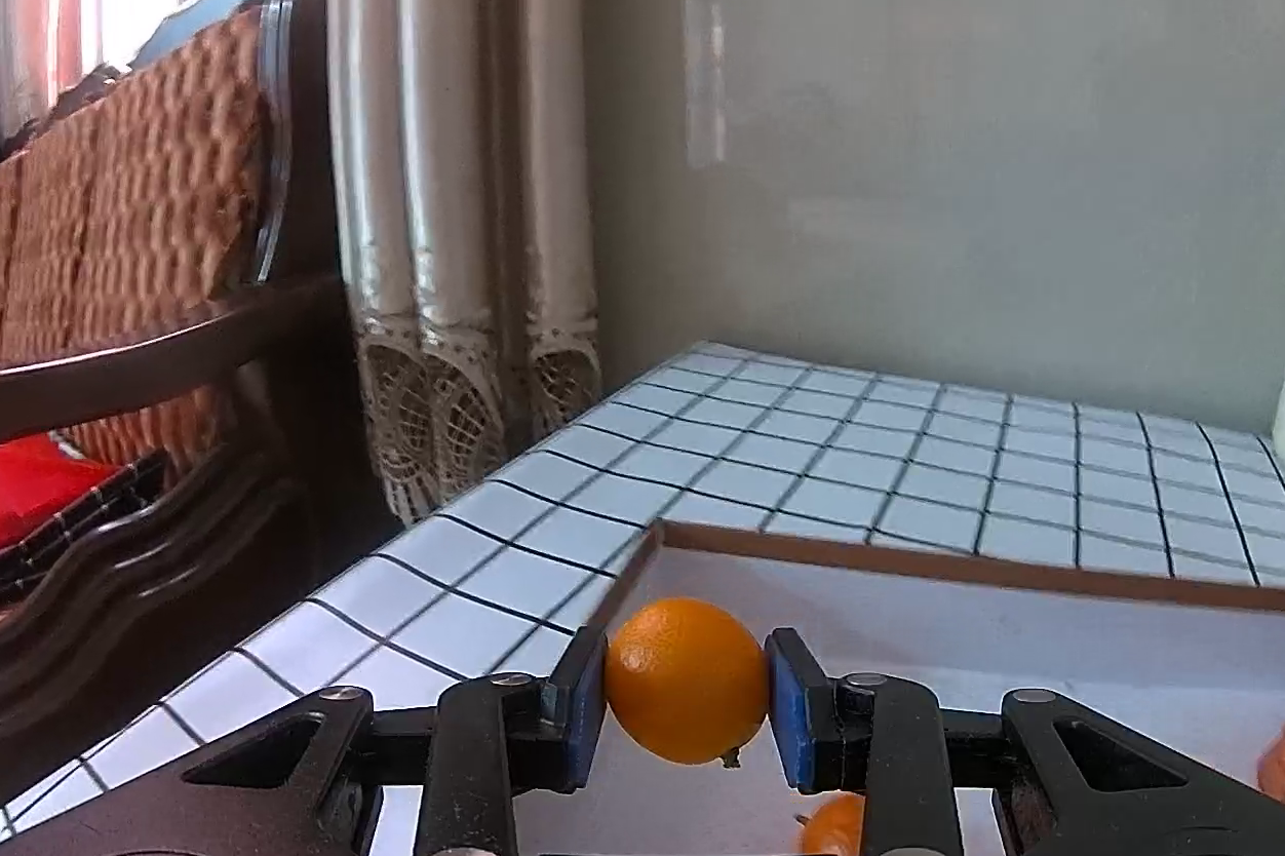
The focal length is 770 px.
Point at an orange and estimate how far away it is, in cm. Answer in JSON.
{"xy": [687, 676], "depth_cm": 13.3}
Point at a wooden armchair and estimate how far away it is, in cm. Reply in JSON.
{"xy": [207, 348], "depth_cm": 49.7}
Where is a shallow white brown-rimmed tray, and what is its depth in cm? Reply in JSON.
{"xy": [1205, 667], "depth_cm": 21.8}
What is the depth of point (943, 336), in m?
0.533
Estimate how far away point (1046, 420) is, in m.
0.457
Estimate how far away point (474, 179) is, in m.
0.517
